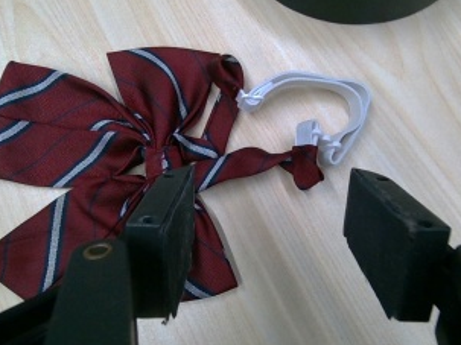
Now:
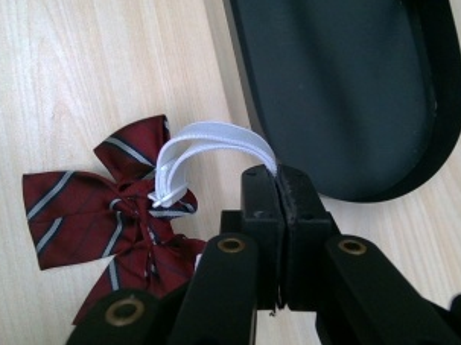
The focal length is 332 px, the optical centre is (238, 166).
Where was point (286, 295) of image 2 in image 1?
on the gripper
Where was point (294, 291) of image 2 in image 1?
on the gripper
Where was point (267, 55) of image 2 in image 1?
out of view
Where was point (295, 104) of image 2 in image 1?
out of view
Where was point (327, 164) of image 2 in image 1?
out of view
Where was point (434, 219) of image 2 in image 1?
out of view
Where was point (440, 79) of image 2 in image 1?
out of view
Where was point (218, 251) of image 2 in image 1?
on the gripper
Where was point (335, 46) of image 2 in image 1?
out of view
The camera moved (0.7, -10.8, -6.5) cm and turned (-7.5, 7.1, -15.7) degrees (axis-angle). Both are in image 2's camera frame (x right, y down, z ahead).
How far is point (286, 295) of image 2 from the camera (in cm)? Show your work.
Same point in image 1: it moves with the camera, so can't triangulate
Estimated depth ≈ 8.1 cm
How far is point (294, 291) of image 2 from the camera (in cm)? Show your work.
Same point in image 1: it moves with the camera, so can't triangulate
Estimated depth ≈ 8.0 cm
